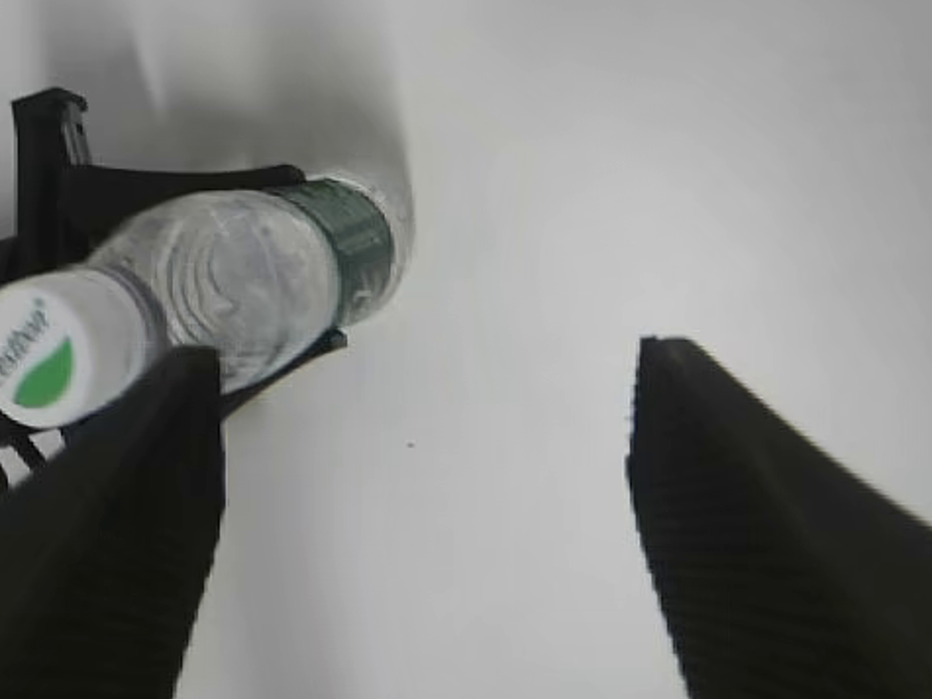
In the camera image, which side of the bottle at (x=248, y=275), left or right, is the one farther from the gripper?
left
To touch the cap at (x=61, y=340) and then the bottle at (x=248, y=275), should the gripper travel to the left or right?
right
